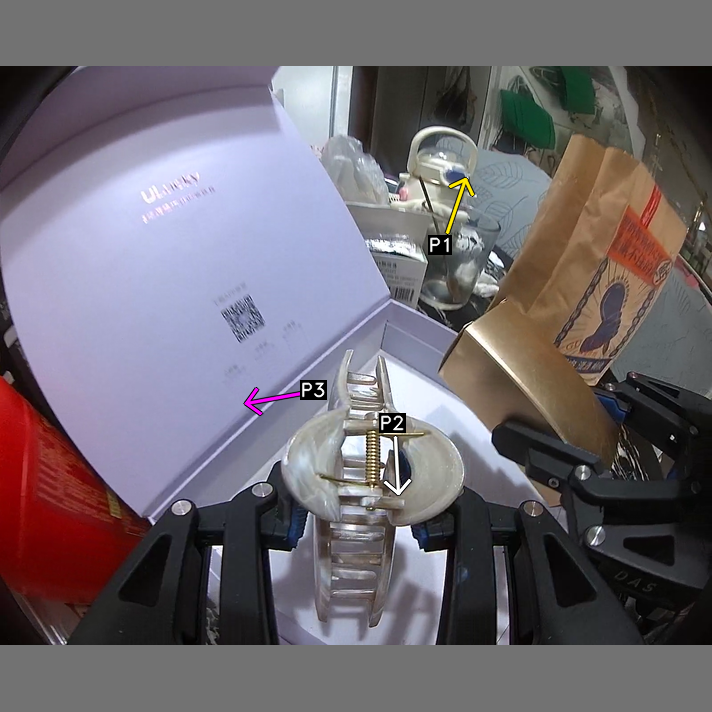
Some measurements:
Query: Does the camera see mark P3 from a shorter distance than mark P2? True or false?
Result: false
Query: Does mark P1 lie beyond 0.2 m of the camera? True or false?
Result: true
